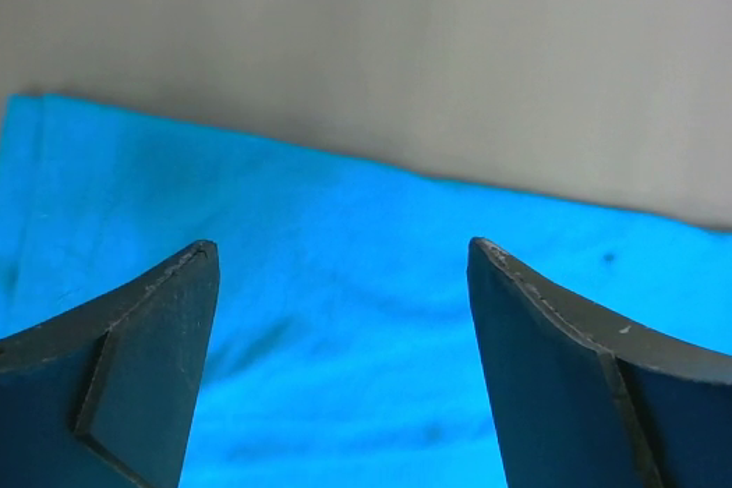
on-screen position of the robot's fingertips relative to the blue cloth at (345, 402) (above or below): above
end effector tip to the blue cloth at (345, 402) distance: 8 centimeters
